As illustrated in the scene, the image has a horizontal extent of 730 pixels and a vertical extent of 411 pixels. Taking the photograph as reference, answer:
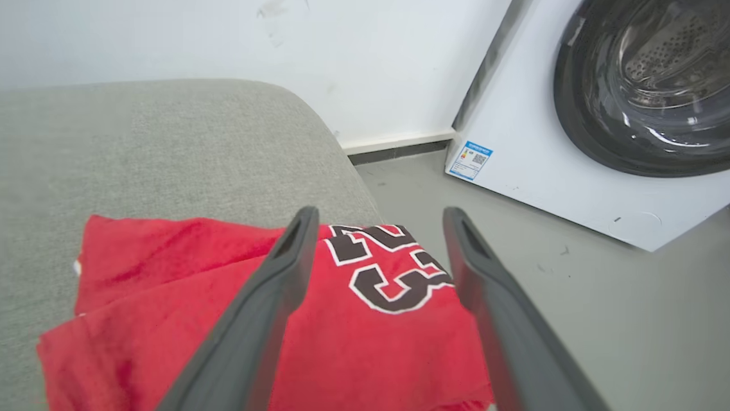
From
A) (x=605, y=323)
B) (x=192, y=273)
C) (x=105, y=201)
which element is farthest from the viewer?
(x=605, y=323)

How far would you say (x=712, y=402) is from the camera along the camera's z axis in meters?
0.592

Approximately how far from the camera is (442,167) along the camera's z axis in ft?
2.897

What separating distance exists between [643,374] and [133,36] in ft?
3.547

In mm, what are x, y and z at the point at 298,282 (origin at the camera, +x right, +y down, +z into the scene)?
(-18, 21, 86)

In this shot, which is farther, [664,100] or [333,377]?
[664,100]

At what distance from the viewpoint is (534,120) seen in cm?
66.2

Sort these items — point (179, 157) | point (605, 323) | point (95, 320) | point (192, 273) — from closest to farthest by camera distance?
1. point (95, 320)
2. point (192, 273)
3. point (179, 157)
4. point (605, 323)

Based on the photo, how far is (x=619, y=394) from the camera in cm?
57.2

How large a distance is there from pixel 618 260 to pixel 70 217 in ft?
3.483

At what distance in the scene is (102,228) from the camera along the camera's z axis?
0.553 ft

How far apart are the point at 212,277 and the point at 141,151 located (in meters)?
0.140

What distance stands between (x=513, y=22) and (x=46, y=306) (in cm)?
82.9

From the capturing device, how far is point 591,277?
742 mm

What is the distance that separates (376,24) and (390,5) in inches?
1.56

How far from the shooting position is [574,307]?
0.678 meters

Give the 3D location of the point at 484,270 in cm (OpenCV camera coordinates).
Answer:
(3.0, 1.6, 7.8)

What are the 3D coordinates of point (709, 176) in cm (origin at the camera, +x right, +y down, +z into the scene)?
(75.4, -6.1, 62.5)

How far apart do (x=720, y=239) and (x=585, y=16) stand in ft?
3.387

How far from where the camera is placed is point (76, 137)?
9.24 inches

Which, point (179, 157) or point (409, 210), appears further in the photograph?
point (409, 210)

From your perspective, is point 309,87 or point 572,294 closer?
point 309,87

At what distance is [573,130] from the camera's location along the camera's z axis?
2.048 feet
